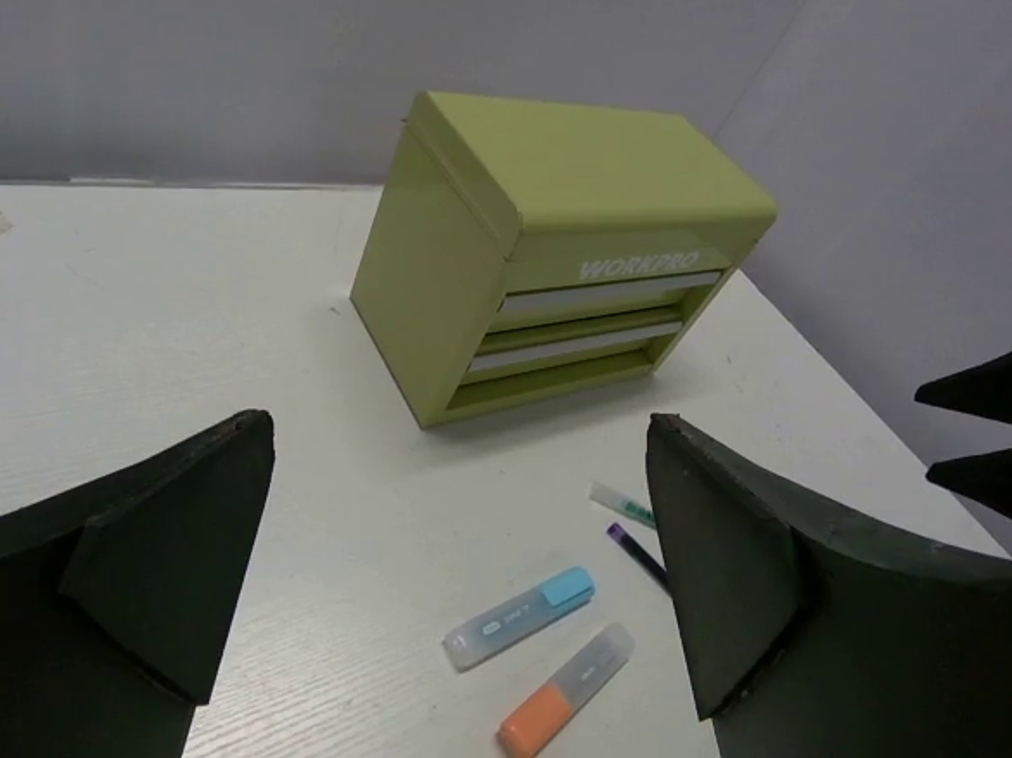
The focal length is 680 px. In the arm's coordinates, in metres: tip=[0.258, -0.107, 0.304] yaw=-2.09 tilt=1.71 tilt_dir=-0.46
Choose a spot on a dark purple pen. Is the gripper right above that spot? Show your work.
Dark purple pen: pixel (628, 544)
Going straight down, the gripper lands: below the image
Error right in the image: about 0.235 m
Error up in the image: about 0.188 m
Image right, in the arm's axes = (cos(yaw), sin(yaw)) = (cos(-2.09), sin(-2.09)) = (-0.496, -0.868)
Image up, in the arm's axes = (-sin(yaw), cos(yaw)) = (0.868, -0.496)
Move = error right * image right + error up * image up = 0.235 * (-0.496, -0.868) + 0.188 * (0.868, -0.496) = (0.047, -0.297) m
New position = tip + move = (0.258, -0.107) + (0.047, -0.297) = (0.305, -0.404) m
Distance to move = sqrt(0.047^2 + (-0.297)^2) = 0.301 m
Lined up (within 0.02 m)? 0.301 >= 0.02, so no
